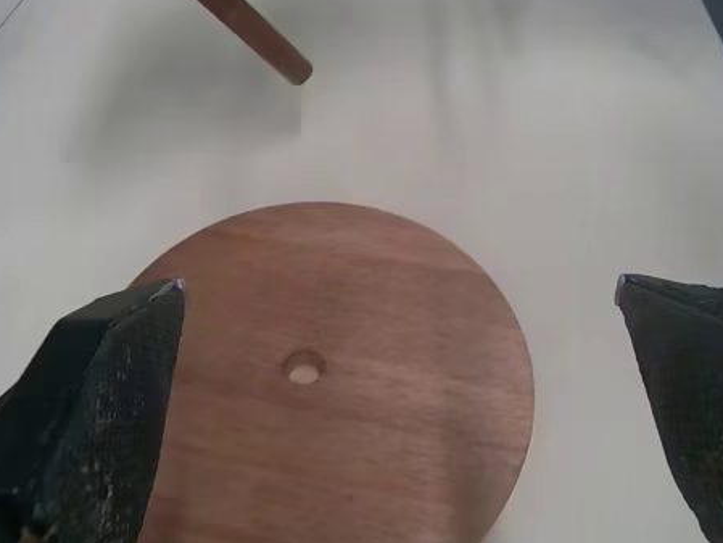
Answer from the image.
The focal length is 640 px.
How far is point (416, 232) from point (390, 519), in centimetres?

Close to 10.7 cm.

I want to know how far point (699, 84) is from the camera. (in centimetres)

It's about 31.3 cm away.

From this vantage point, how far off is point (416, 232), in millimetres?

248 mm, roughly.

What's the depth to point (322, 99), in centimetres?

The depth is 31.5 cm.

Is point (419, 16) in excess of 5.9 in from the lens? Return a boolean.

True

